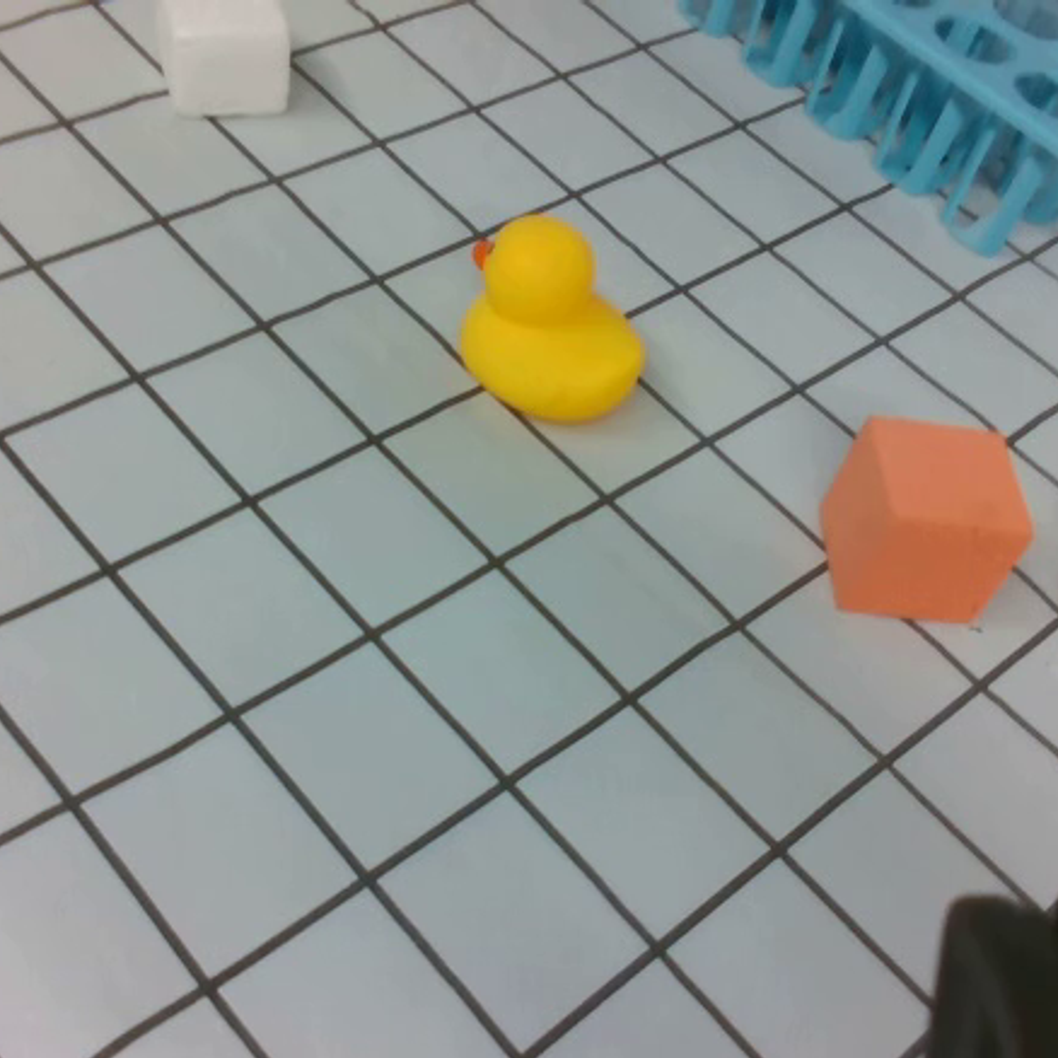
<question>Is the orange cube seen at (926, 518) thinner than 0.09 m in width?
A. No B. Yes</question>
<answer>B</answer>
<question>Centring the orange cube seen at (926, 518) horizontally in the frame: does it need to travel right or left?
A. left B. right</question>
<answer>A</answer>
